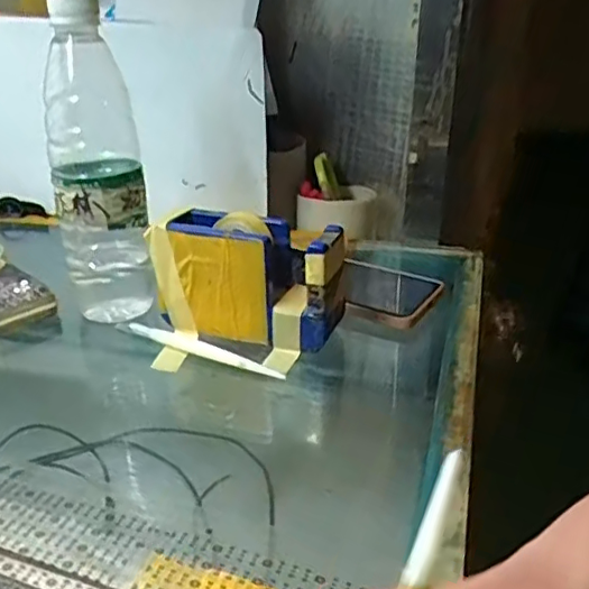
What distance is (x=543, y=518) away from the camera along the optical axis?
0.56 meters

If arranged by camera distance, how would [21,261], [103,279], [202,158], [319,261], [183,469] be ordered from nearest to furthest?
[319,261], [103,279], [183,469], [202,158], [21,261]

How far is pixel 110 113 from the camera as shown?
475mm

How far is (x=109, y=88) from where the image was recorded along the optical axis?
46.4cm

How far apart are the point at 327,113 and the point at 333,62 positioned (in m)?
0.06

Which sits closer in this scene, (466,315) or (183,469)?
(466,315)

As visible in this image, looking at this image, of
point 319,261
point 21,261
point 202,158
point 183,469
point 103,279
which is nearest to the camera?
point 319,261

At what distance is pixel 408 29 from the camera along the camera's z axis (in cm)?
62.6

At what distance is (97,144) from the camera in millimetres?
487

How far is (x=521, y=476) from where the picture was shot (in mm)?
549

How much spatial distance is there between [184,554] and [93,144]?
1.050 feet

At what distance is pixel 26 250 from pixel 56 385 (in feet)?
0.53

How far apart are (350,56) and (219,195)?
21.6 cm

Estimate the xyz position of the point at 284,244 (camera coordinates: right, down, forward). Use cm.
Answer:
(-0.7, -3.6, 46.9)

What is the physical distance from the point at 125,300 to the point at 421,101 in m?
0.33

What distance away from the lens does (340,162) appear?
78.5cm

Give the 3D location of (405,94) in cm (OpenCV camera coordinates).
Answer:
(10.8, -19.5, 64.5)

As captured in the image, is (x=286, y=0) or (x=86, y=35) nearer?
(x=86, y=35)

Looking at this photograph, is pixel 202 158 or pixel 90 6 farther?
pixel 202 158

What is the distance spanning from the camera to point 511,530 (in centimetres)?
56.6

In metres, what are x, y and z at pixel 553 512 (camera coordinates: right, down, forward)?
(0.220, 0.185, 0.551)

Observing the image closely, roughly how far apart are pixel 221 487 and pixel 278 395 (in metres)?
0.15

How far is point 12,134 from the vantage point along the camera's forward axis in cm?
73.2
